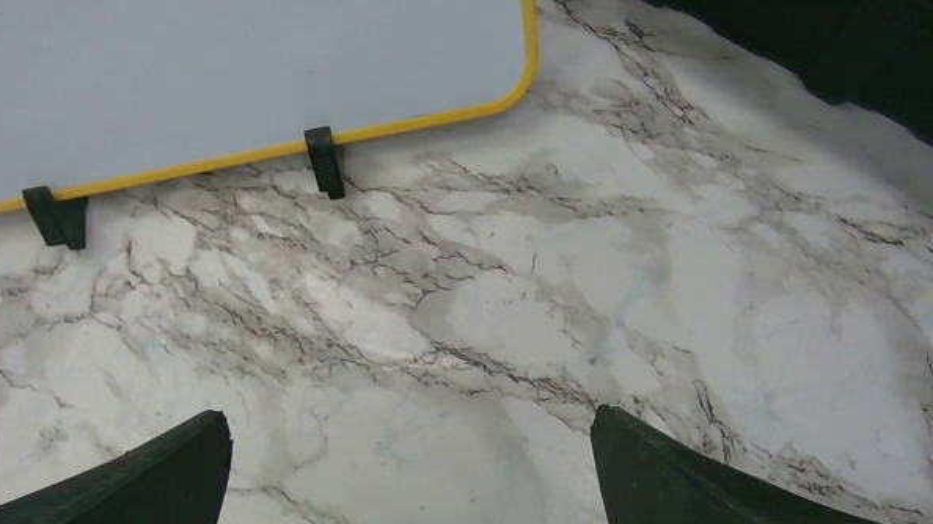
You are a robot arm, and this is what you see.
which way should the whiteboard located at (219, 36) move sideways to be horizontally centered in the image? one word please.
=> right
Should the gripper move right or left so that it ends up closer to the marble located at (687, 243)?
=> right
Determine whether a 12 cm forward translation of the gripper leaves the fingertips short of the point level with the whiteboard located at (219, 36).
=> yes
